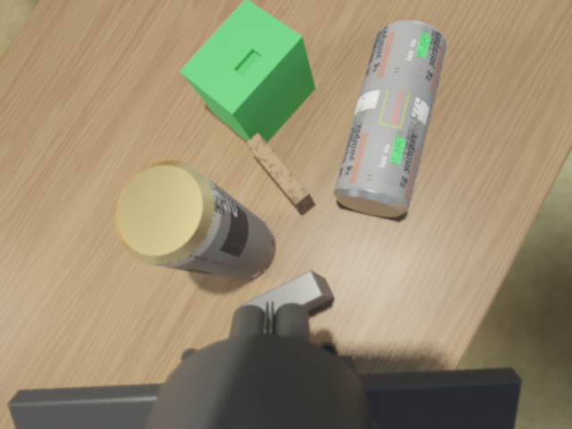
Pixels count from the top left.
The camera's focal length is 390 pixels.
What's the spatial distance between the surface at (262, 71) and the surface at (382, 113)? 8.7 cm
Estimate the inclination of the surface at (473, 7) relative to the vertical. 90°
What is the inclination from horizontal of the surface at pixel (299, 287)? 0°
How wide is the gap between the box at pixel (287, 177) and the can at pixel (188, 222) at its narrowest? 2.7 cm
